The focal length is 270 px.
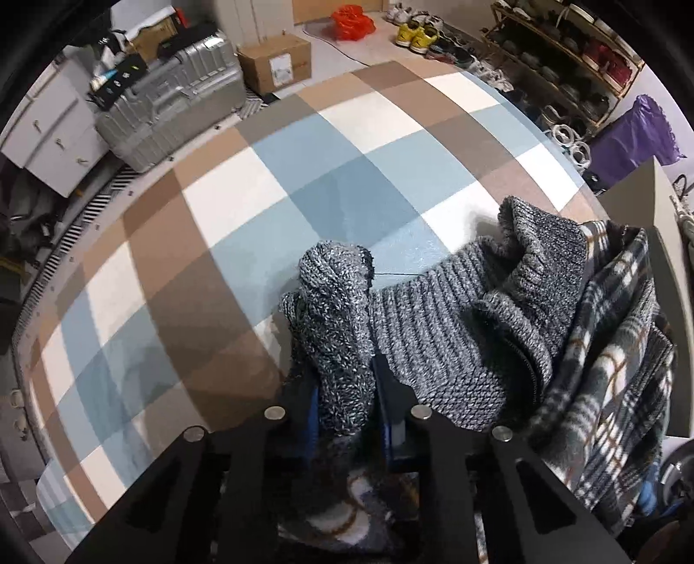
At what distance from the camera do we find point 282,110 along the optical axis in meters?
0.152

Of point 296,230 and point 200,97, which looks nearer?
point 296,230

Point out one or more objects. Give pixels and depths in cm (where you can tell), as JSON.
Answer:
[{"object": "plaid jacket", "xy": [607, 373]}, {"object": "checked bedspread", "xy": [269, 191], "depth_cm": 13.8}, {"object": "cardboard box", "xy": [278, 65]}, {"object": "silver suitcase", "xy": [169, 117], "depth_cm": 48.2}]

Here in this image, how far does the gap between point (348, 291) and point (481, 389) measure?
0.080 meters

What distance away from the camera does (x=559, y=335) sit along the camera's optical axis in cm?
9.8

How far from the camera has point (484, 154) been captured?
144 mm

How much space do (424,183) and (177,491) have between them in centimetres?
17.1

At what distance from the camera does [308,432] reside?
72 mm

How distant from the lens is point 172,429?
11.1 centimetres

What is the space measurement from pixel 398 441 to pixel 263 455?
38 millimetres

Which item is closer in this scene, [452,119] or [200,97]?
[452,119]

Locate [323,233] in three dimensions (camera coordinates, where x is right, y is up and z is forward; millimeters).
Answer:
(-12, 32, 132)

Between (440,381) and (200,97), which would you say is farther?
(200,97)

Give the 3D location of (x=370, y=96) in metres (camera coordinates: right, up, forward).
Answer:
(0.017, 0.147, 0.154)

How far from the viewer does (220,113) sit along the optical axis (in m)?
0.587

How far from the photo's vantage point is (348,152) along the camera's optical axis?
0.143 m

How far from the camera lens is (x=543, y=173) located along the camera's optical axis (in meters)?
0.141

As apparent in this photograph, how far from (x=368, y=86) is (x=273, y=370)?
0.206 meters
